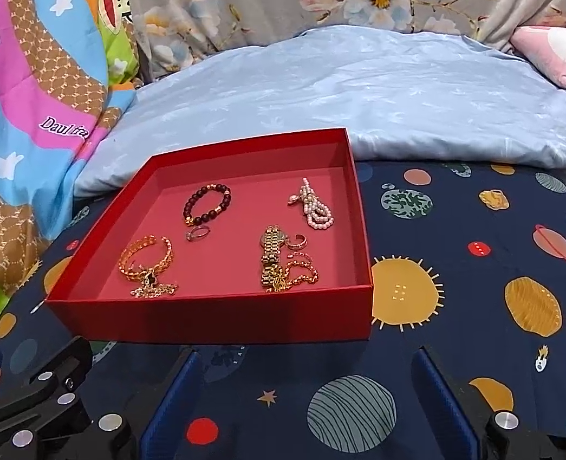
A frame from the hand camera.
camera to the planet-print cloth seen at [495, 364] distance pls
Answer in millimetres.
164 mm
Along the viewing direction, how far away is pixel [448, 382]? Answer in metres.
0.080 m
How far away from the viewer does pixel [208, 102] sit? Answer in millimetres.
587 mm
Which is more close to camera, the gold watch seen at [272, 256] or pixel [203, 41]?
the gold watch seen at [272, 256]
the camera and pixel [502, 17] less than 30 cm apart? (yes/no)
no
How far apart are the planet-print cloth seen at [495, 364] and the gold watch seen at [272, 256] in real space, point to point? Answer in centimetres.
18.4 cm
